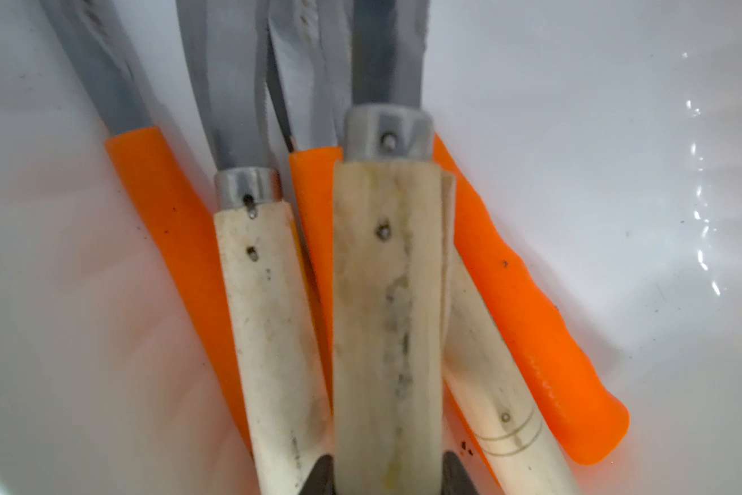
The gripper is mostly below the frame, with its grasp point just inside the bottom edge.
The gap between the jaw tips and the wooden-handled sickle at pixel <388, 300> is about 54 mm.
